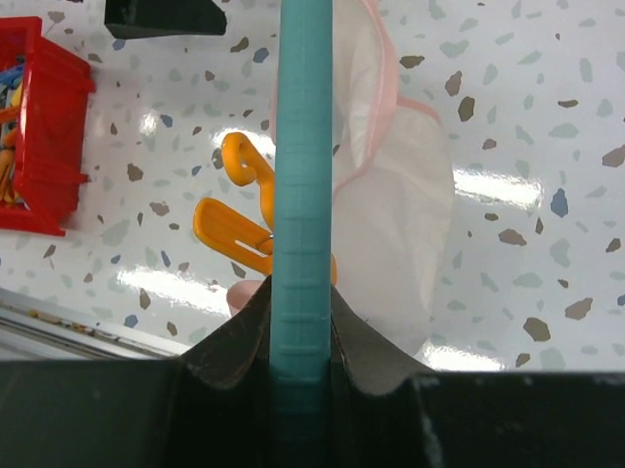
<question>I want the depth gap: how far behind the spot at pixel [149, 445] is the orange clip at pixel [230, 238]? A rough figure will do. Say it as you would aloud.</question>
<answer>ten centimetres</answer>
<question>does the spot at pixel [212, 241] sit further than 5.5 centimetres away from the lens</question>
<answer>yes</answer>
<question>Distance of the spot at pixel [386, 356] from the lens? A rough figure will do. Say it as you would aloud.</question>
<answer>eight centimetres</answer>
